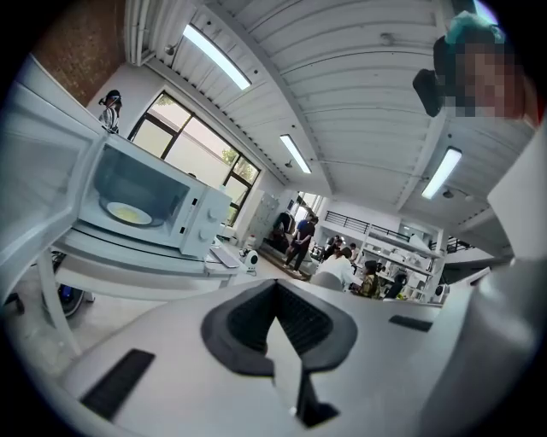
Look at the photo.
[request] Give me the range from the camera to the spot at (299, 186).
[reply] Roughly 3.98 m
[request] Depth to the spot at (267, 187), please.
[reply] Roughly 3.80 m
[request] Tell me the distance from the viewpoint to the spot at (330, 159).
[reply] Roughly 2.31 m
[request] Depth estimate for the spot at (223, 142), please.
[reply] Roughly 2.74 m
